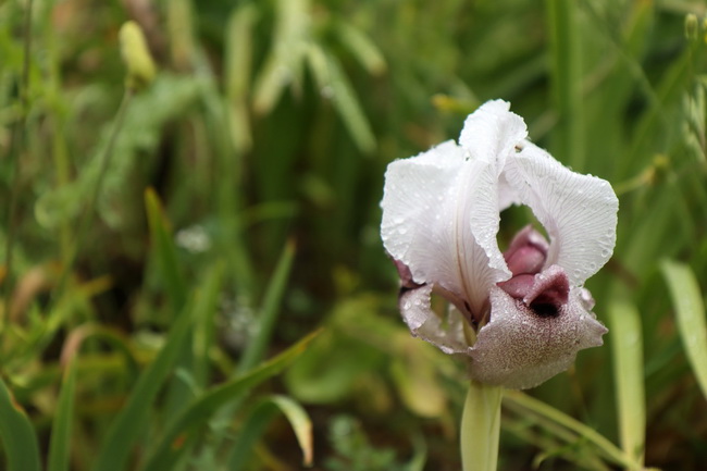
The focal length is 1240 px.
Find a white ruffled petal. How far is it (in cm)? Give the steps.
Pixel: (444, 222)
Endpoints: (420, 155), (479, 313)
Apparent span = sqrt((479 - 420)**2 + (313 - 155)**2) = 169 px
True span ~ 6.1 cm
Depth = focal length * true span / apparent span = 1240 * 6.1 / 169 = 44.8 cm
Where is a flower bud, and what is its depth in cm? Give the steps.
Pixel: (136, 57)
Endpoints: (129, 21), (141, 87)
Apparent span = sqrt((141 - 129)**2 + (87 - 21)**2) = 67 px
True span ~ 2.9 cm
Depth = focal length * true span / apparent span = 1240 * 2.9 / 67 = 53.7 cm
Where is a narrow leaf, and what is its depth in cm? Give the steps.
Pixel: (628, 377)
Endpoints: (623, 301), (636, 462)
Apparent span = sqrt((636 - 623)**2 + (462 - 301)**2) = 162 px
True span ~ 7.7 cm
Depth = focal length * true span / apparent span = 1240 * 7.7 / 162 = 58.9 cm
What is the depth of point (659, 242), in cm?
70.7
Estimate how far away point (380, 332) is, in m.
0.737
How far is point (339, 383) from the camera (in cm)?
73.1
